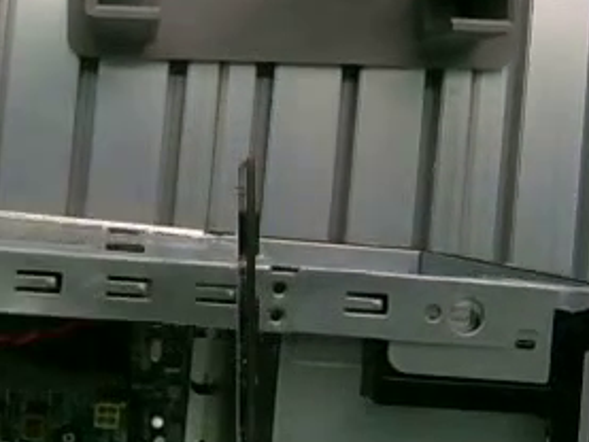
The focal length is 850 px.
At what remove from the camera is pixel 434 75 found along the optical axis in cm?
40.3

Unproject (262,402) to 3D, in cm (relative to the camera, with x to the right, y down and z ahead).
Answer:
(-0.9, 5.0, 23.4)

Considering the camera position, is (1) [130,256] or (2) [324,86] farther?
(2) [324,86]

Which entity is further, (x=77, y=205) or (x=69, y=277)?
(x=77, y=205)

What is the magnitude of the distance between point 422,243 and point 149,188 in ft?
0.421

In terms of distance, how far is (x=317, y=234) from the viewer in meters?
0.387

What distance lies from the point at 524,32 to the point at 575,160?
2.54 inches

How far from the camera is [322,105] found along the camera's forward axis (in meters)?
0.386

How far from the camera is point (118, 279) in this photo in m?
0.205

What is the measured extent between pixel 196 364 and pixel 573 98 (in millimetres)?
214

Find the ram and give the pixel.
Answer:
(245, 338)

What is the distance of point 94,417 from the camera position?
1.157 ft

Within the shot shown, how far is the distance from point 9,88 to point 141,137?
0.062m

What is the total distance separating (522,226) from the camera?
0.407 meters

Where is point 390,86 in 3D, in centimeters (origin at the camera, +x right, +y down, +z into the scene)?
(4.3, -6.2, 39.3)

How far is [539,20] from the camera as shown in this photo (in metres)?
0.406

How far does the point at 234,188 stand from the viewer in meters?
0.380
